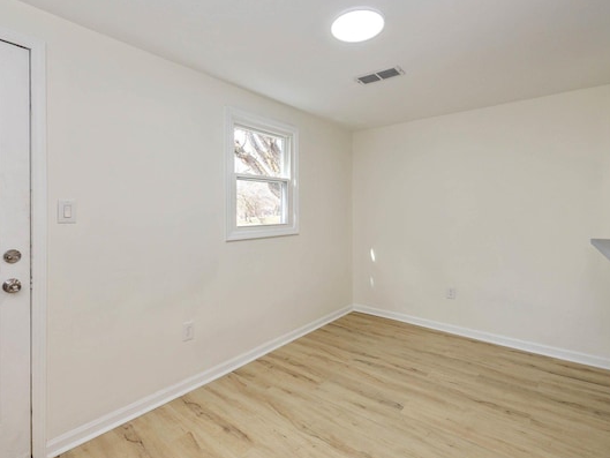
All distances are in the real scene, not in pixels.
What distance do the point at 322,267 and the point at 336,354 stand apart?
3.40ft

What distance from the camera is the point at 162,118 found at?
2.17m

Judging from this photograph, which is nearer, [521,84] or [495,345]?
[521,84]

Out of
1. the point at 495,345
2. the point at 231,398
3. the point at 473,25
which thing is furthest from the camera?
the point at 495,345

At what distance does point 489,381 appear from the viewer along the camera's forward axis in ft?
8.44

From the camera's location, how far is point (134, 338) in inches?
81.1

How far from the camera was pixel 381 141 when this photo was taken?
3.96 meters

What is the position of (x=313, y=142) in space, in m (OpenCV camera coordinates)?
(0.08, -0.94, 3.55)

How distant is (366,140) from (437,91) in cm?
133

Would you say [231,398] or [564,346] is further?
[564,346]

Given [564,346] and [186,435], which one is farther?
[564,346]

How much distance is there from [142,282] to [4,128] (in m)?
1.08

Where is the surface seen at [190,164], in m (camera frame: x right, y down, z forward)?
(-0.84, -0.47, 2.36)

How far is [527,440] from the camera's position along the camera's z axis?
6.31 feet

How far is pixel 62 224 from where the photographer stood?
1740 millimetres

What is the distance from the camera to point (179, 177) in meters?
2.29

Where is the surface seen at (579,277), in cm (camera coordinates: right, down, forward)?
(234, 41, 290)

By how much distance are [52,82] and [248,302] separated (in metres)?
2.02

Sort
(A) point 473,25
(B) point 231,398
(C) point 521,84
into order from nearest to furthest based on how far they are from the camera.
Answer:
1. (A) point 473,25
2. (B) point 231,398
3. (C) point 521,84

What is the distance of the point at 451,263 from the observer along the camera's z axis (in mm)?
3549

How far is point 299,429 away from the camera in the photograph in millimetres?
1976

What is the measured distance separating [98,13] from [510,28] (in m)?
2.23

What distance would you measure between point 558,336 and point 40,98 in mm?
4191
